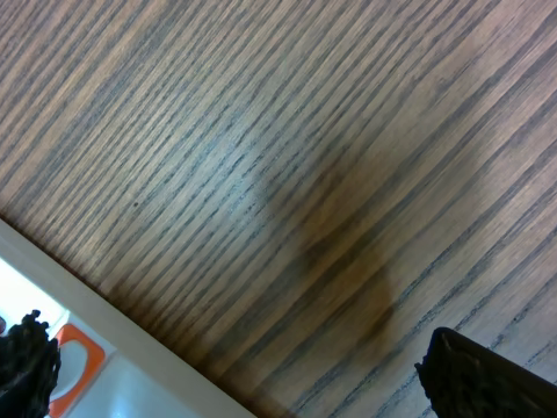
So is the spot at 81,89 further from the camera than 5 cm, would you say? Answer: Yes
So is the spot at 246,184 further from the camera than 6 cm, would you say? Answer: Yes
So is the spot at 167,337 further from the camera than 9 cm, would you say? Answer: Yes
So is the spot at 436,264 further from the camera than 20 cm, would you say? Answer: No
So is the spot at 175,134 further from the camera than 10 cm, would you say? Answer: Yes
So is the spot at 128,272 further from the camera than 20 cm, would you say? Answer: No
